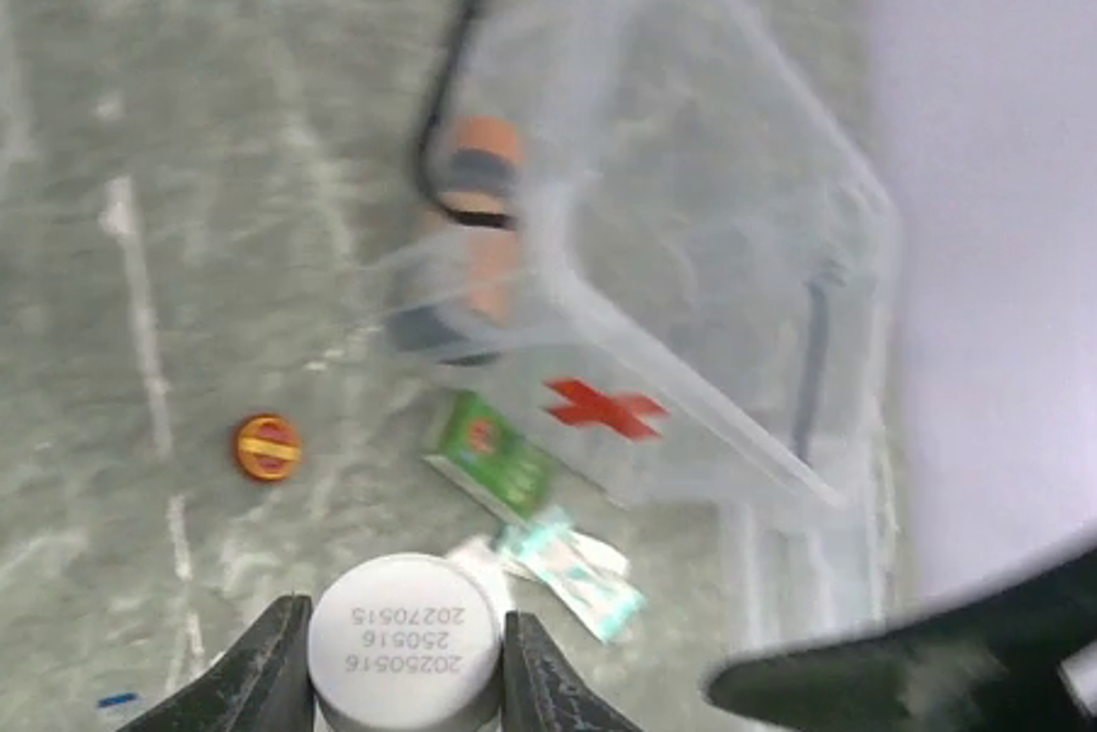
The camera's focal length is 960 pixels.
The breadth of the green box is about 3.6 centimeters.
